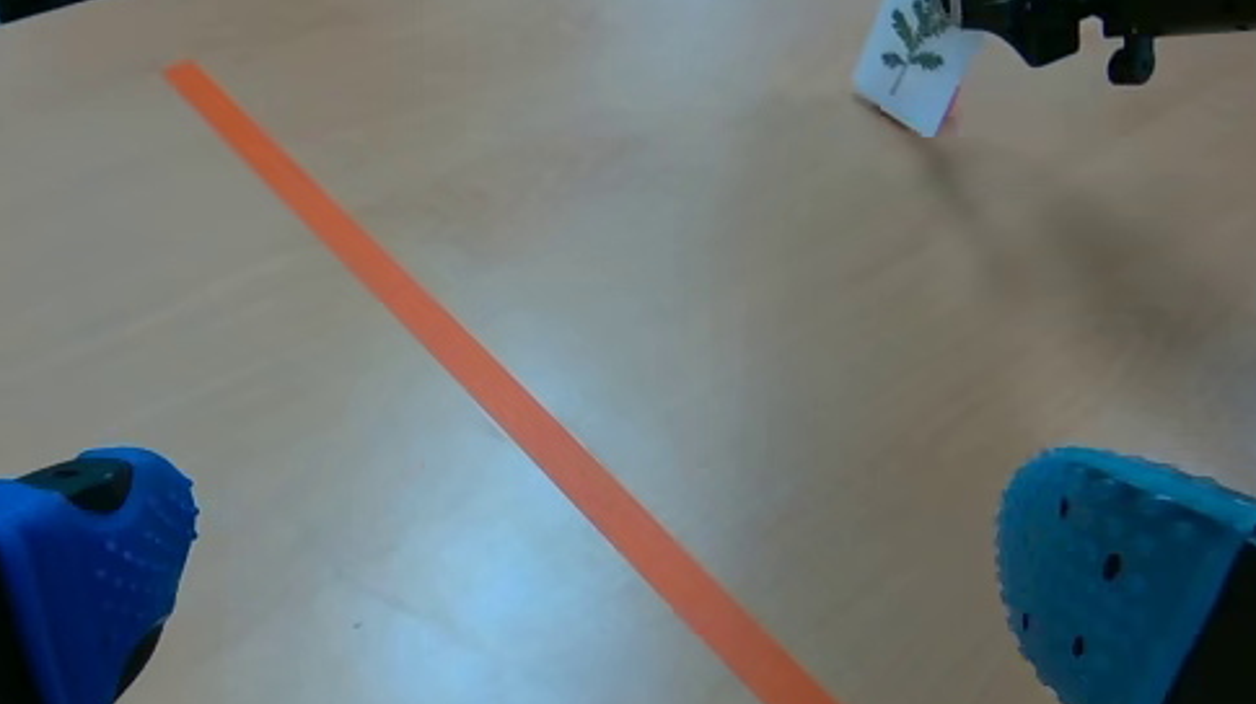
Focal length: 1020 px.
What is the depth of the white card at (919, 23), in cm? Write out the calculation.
Actual size ≈ 5.3 cm
Endpoints: (882, 7), (977, 48)
Size in pixels = √((977 - 882)² + (48 - 7)²) = 103 px
Distance = focal length × actual size / size in pixels = 1020 × 5.3 / 103 = 52.5 cm
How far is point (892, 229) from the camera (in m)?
0.45
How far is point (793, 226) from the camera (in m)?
0.45
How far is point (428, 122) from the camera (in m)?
0.48
